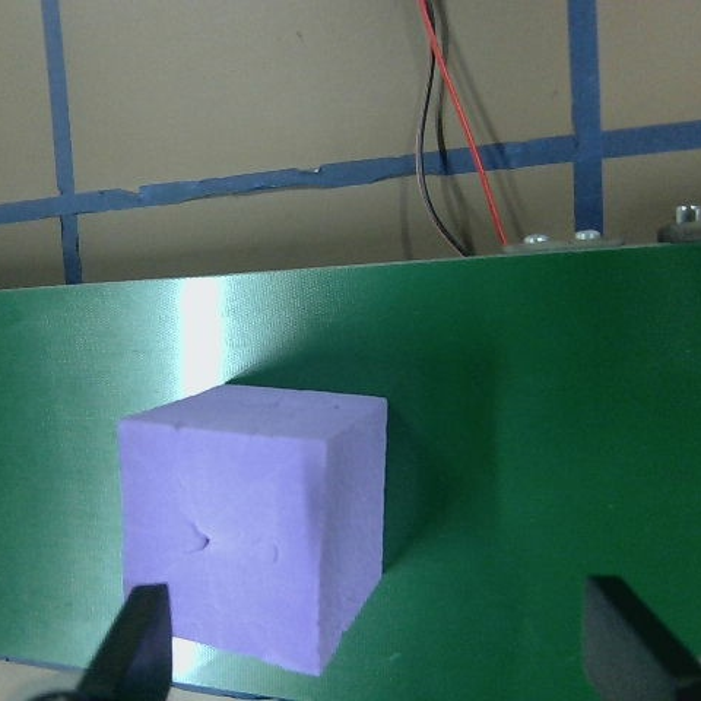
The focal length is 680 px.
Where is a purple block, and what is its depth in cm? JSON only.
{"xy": [254, 517], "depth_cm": 17.1}
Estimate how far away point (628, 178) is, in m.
0.247
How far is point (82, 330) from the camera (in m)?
0.253
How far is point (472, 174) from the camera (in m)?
0.265
